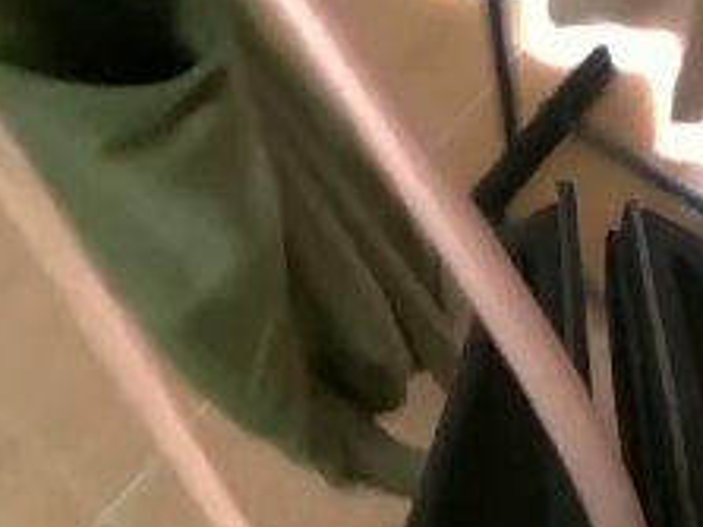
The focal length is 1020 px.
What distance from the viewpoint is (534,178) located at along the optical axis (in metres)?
1.266

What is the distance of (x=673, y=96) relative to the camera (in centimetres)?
122.5

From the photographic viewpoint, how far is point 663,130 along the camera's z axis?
48.97 inches

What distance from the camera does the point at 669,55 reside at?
1228 mm

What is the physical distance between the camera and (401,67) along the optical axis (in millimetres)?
1384

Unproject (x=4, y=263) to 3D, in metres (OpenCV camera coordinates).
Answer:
(-0.409, 0.002, 1.338)

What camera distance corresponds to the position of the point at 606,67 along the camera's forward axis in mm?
1293

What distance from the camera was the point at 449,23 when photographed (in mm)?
1397

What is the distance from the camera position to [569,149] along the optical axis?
1274 millimetres

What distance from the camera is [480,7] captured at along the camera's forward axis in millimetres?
1392

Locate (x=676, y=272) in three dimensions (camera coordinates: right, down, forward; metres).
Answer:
(0.040, 0.001, 0.123)
